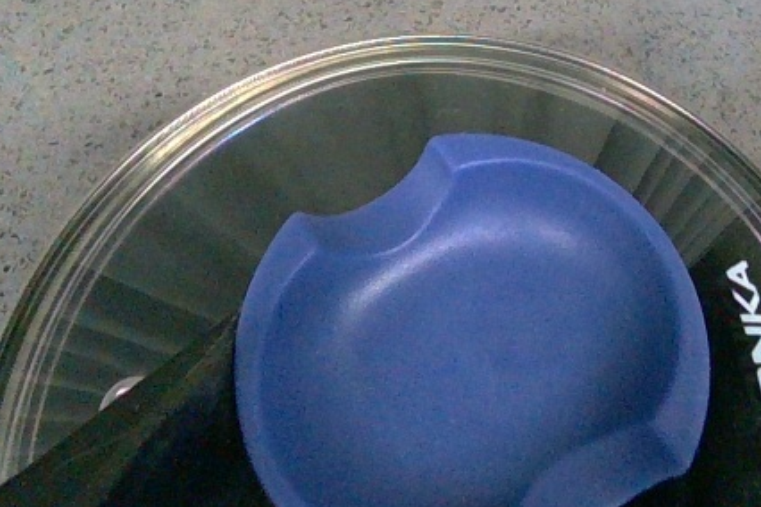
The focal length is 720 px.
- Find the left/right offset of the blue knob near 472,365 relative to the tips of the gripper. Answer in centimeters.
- Probably 1.1 cm to the left.
